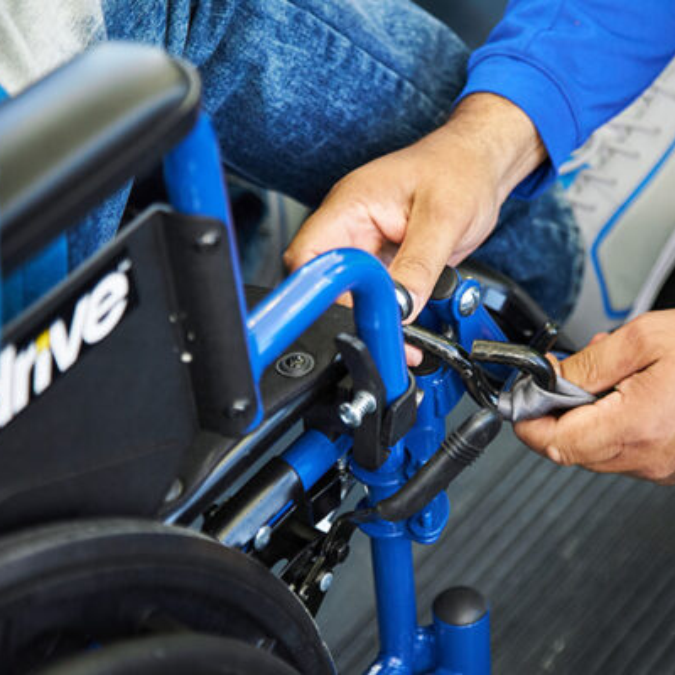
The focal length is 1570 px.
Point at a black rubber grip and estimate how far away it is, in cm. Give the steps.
Location: (442, 466)
Opposite edges: (387, 520), (496, 414)
Apparent size = sqrt((496 - 387)^2 + (520 - 414)^2) = 152 px
True size: about 10.8 cm
Distance from the camera = focal length * true size / apparent size = 1570 * 10.8 / 152 = 111.6 cm
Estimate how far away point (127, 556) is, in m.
0.86
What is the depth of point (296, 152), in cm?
147.9
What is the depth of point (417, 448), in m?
1.22
